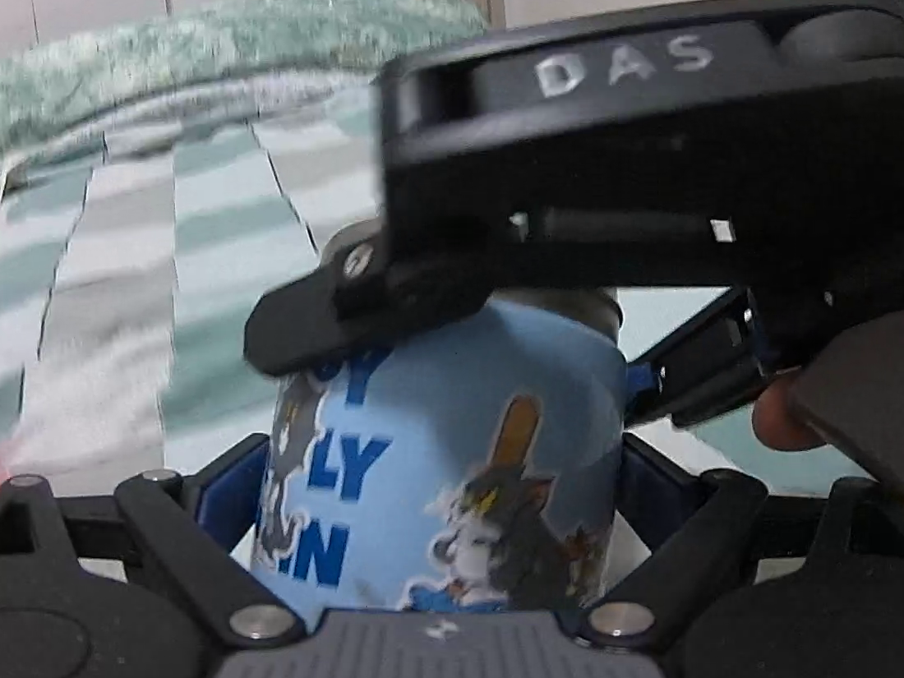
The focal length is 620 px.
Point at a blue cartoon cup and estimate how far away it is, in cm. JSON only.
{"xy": [445, 471], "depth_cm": 9.8}
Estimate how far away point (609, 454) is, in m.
0.12
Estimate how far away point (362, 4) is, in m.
0.93
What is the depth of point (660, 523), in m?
0.11
